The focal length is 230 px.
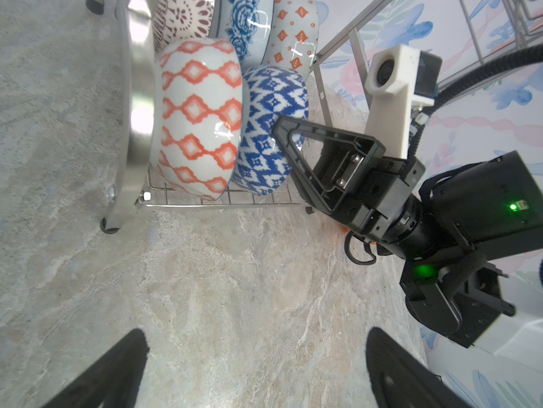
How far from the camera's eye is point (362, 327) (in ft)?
1.460

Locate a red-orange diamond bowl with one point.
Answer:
(197, 116)

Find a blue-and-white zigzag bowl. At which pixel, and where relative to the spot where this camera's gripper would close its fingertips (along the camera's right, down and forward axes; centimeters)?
(267,137), offset (0.2, -10.1, 8.5)

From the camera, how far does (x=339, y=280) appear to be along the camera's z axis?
43.1 centimetres

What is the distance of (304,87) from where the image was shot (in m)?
0.192

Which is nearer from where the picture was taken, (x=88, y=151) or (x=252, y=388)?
(x=88, y=151)

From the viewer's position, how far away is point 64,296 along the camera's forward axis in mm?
167

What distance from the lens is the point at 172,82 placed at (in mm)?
132

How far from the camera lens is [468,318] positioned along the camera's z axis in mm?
223

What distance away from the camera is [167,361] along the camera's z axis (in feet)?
0.676

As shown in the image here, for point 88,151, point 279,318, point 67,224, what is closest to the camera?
point 67,224

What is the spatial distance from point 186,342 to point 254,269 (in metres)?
0.113

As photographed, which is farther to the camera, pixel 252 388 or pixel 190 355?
pixel 252 388

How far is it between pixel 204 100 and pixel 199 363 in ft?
0.757

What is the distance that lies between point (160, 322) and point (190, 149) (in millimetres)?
165

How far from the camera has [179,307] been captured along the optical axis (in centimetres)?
22.5

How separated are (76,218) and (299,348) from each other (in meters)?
0.306

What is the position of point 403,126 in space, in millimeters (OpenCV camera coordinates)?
(106, -58, 193)

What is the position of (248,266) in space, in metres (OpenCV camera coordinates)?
(-0.031, 0.077, 0.297)
